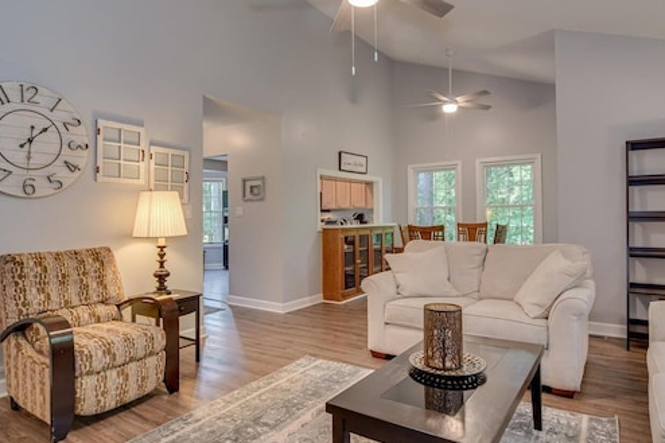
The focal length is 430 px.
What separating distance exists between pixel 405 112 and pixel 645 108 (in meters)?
3.93

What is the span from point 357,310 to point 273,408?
2733 mm

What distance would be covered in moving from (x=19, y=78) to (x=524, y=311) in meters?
3.86

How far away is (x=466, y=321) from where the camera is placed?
3095 millimetres

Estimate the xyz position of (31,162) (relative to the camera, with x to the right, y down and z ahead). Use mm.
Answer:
(-2106, -417, 2952)

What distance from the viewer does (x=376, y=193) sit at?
7104mm

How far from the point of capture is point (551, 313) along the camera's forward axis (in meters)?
2.86

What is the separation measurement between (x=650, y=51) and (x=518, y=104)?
8.53 feet

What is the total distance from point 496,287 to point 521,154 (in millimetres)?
3635

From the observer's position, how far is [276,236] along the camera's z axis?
206 inches

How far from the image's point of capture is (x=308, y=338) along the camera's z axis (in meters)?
4.12

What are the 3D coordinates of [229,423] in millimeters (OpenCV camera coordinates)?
(-581, 1132, 2460)

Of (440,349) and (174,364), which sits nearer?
(440,349)

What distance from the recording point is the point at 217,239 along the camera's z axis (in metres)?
9.67

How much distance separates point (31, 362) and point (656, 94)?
5.22m

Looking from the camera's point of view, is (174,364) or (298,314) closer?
(174,364)

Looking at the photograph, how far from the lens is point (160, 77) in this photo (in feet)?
12.4

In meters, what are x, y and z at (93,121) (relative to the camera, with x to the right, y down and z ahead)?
(-1.88, -0.79, 3.31)

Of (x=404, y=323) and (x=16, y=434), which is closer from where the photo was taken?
(x=16, y=434)

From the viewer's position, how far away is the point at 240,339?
410 cm

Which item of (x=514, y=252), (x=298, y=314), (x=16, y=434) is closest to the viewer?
(x=16, y=434)

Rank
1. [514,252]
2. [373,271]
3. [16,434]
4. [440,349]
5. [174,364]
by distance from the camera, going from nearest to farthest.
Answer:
[440,349]
[16,434]
[174,364]
[514,252]
[373,271]

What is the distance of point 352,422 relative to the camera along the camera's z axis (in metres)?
1.64
